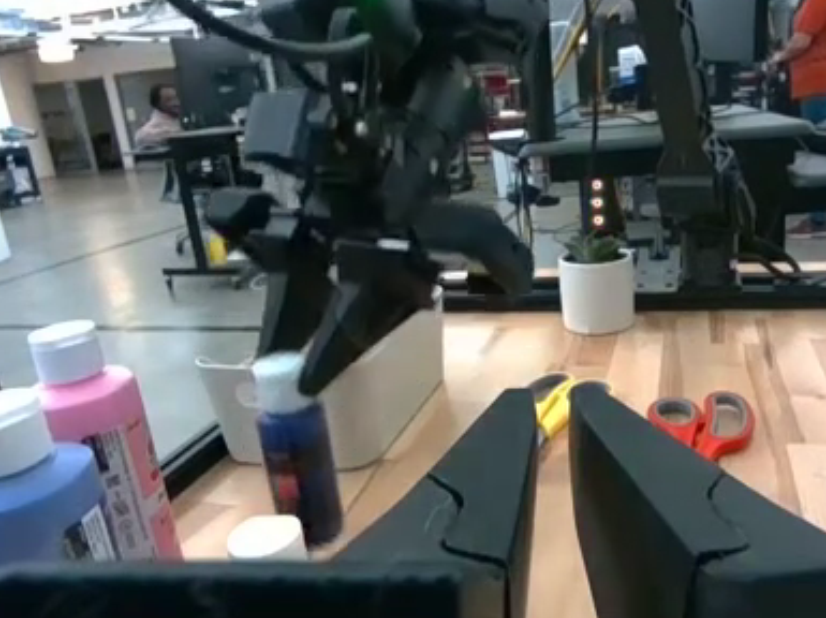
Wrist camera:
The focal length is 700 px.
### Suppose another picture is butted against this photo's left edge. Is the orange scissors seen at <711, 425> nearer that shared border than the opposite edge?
no

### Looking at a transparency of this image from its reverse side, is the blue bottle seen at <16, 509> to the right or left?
right

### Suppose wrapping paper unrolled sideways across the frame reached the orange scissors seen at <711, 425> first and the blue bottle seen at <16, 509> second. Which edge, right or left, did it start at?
right

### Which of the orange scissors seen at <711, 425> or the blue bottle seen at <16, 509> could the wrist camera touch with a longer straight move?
the orange scissors

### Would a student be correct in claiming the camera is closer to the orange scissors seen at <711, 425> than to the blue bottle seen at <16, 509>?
no

